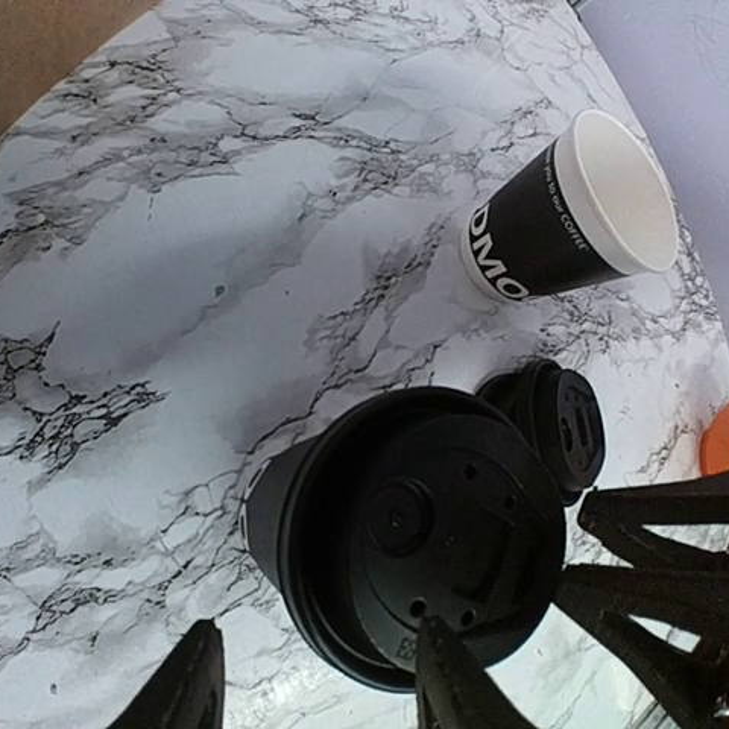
To line up with the black cup at 418,509, the gripper must shift right.
To bring the jaws onto the black cup at 418,509 vertically in the wrist view, the gripper should travel 0.005m up.
The fingertips would draw even with the black cup at 418,509 after a forward move of 0.036m.
